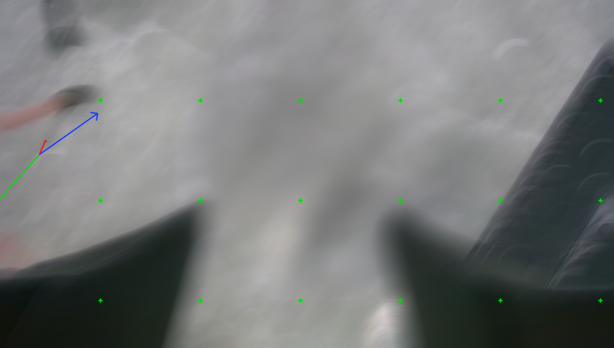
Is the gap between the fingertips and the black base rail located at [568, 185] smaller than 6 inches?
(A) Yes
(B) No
(B) No
